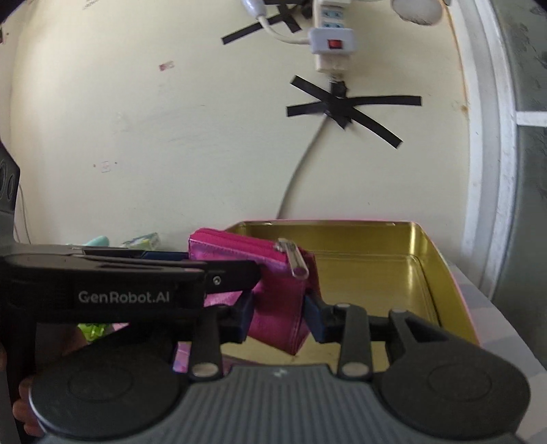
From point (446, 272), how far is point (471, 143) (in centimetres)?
30.9

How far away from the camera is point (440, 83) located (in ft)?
1.064

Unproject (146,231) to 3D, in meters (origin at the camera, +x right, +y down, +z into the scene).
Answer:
(-0.293, -0.012, 0.505)

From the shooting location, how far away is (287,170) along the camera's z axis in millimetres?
423

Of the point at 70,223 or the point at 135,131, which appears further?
the point at 70,223

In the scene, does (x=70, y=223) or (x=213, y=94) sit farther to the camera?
(x=70, y=223)

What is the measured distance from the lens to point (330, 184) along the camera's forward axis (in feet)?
1.384

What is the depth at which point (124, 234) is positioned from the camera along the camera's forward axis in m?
0.517

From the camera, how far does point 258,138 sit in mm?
409

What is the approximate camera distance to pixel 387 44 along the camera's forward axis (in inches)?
12.42

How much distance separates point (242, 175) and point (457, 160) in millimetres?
399

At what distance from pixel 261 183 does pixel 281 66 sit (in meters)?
0.211

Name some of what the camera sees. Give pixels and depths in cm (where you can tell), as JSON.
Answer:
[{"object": "teal plush", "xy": [97, 241]}, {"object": "power strip", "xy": [332, 44], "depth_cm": 28.1}, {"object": "gold tin", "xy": [383, 273], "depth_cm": 36.0}]

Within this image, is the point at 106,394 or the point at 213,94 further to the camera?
the point at 213,94

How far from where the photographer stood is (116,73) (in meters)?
0.380

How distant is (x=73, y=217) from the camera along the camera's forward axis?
52.7cm

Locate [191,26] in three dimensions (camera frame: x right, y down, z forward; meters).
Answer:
(-0.167, -0.397, 0.337)

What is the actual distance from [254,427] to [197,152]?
1.502ft
